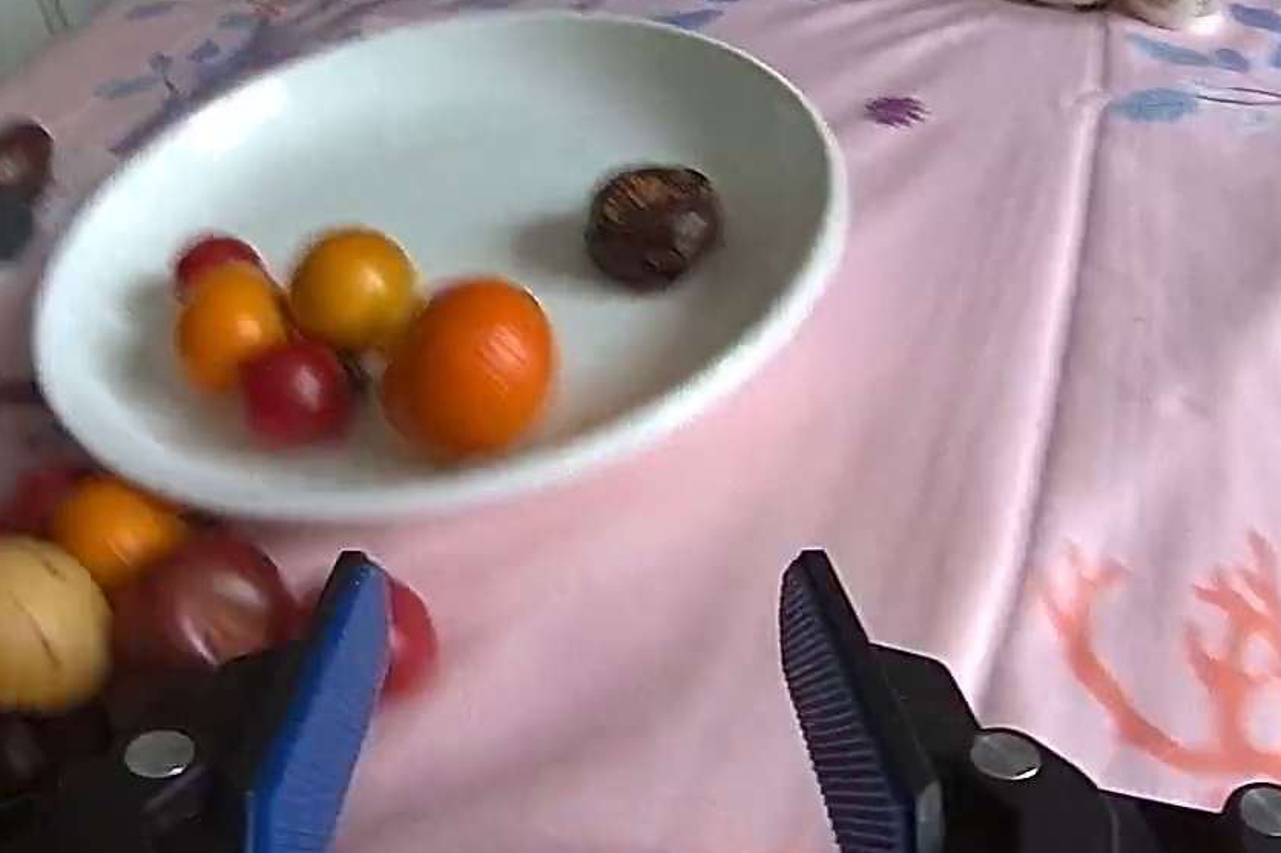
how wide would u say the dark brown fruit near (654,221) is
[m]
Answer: 0.039 m
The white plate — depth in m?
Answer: 0.361 m
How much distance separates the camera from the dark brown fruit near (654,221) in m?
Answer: 0.271 m
